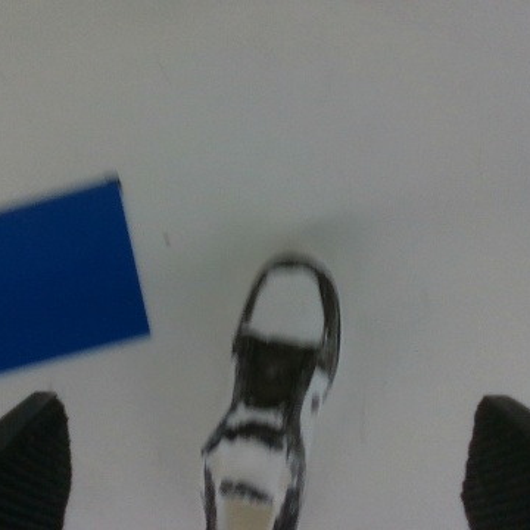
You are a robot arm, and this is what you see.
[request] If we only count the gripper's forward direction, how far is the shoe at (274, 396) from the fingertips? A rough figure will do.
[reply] Approximately 16 centimeters
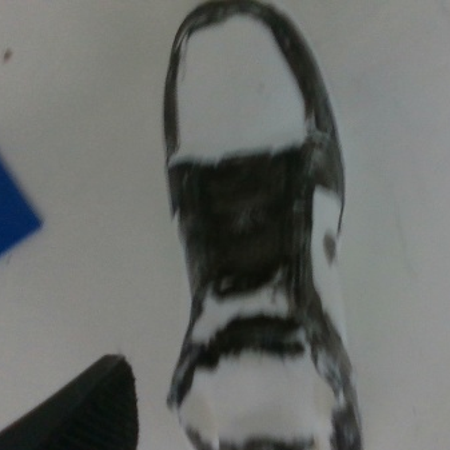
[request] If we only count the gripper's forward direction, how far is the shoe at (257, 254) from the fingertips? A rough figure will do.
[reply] Approximately 4 centimeters
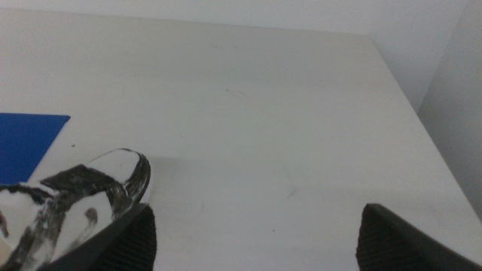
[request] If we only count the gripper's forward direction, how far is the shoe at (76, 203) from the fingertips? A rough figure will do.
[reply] Approximately 9 centimeters
